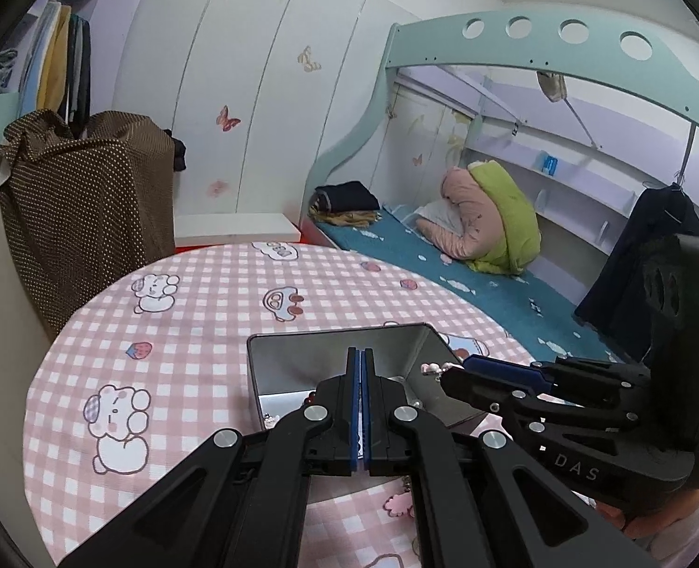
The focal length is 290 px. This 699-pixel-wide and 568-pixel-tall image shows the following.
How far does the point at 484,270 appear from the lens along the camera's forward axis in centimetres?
136.8

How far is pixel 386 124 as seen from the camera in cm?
152.5

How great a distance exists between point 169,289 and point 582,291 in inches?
72.85

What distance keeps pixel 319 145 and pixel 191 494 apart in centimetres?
161.1

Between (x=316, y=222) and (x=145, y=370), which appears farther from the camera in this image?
(x=316, y=222)

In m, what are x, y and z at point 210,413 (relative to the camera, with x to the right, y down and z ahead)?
(-0.105, 0.097, 0.182)

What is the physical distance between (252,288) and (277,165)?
1.261m

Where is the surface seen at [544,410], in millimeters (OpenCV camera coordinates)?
(80, 53, 90)

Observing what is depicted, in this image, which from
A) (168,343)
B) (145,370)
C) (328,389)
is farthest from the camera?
(168,343)

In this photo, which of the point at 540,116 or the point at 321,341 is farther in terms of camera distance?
the point at 540,116

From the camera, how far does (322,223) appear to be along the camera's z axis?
142.5 centimetres

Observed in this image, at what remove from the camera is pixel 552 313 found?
1156 mm

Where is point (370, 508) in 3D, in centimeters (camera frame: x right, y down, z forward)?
(1.2, 14.8, 14.6)

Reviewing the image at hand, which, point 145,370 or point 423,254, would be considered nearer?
point 145,370

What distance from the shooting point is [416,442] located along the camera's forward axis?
0.065 m

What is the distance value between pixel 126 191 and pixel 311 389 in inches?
25.72

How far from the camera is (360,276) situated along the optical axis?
42.3 cm

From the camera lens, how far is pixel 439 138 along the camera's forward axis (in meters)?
1.734

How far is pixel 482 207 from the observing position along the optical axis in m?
1.321

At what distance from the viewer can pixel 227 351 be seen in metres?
0.241

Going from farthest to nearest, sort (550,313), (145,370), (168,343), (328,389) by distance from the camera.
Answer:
(550,313) → (168,343) → (145,370) → (328,389)

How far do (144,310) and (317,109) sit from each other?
1.424m

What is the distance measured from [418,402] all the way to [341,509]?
0.118 meters
